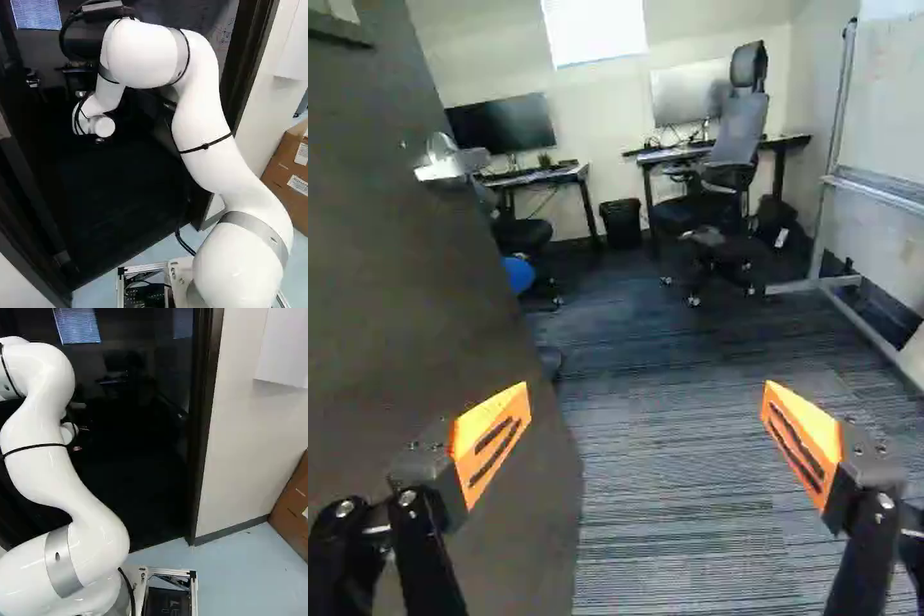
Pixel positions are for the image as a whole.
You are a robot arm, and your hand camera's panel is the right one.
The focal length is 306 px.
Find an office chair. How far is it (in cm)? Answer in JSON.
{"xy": [730, 127], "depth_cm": 168.0}
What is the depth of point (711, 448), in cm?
108.8
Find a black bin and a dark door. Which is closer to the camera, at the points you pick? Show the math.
Black bin: at (620, 222), depth: about 274.2 cm
Dark door: at (373, 332), depth: about 31.8 cm
Depths: 31.8 < 274.2
Closer to the camera: dark door
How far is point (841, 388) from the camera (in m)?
1.218
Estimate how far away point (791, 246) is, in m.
2.399
